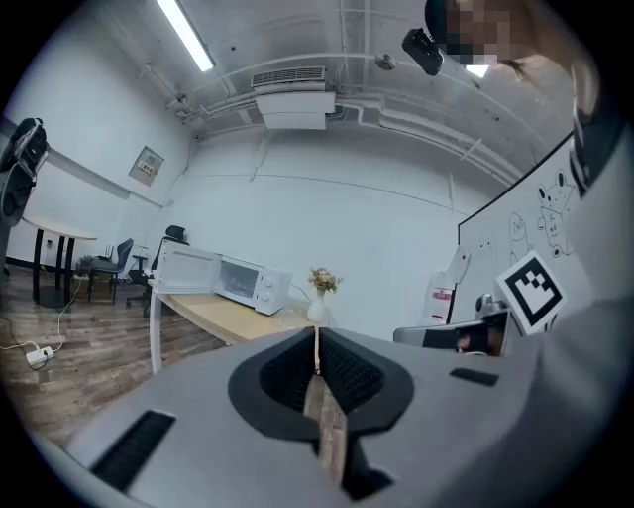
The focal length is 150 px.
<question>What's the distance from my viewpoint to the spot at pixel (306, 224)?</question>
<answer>5.4 feet</answer>
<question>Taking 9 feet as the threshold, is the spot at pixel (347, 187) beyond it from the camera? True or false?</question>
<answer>false</answer>
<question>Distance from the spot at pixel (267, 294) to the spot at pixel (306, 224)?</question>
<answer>3.4 feet</answer>
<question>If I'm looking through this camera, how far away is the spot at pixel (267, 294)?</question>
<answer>2.5 feet</answer>
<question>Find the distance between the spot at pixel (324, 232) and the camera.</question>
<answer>5.2 feet</answer>
